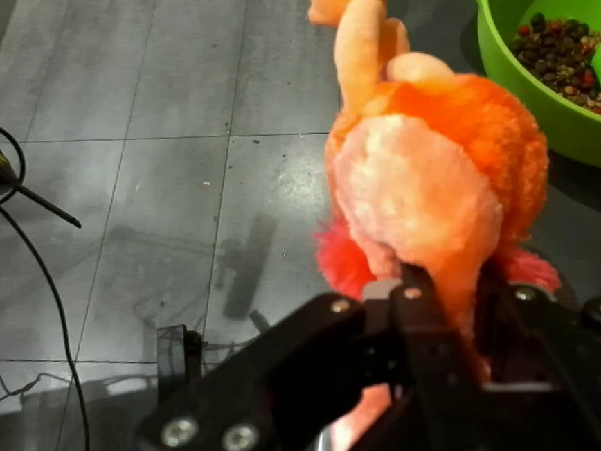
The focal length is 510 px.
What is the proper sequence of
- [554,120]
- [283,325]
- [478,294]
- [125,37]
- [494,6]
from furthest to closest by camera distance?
1. [125,37]
2. [494,6]
3. [554,120]
4. [478,294]
5. [283,325]

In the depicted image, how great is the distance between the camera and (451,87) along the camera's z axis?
14.7 cm

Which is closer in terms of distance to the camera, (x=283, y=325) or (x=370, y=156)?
(x=283, y=325)

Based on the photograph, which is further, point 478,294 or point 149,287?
point 149,287

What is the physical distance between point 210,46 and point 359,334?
5.209ft

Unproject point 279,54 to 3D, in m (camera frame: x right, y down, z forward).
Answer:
(-0.061, -0.514, 1.535)

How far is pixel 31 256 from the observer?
1.40m

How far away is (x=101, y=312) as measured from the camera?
130.8 cm

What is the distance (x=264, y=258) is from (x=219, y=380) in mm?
1207

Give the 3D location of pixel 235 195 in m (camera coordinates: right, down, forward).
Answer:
(-0.172, -0.082, 1.379)

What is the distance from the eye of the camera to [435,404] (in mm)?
80

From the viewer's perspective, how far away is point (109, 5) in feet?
5.54

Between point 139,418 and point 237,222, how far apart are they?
50.9cm

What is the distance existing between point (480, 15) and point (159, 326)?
1142 millimetres

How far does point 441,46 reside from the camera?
14.89 inches

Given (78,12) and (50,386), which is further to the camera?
(78,12)

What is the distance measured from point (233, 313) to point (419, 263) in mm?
1155

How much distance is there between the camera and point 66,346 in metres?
1.22

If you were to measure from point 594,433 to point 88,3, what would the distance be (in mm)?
1930

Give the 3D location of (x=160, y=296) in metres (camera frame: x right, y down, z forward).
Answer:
(-0.343, 0.176, 1.300)

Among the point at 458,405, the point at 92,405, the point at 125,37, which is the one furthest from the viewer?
the point at 125,37

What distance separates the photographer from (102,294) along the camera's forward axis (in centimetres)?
132.5

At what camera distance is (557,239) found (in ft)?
1.02
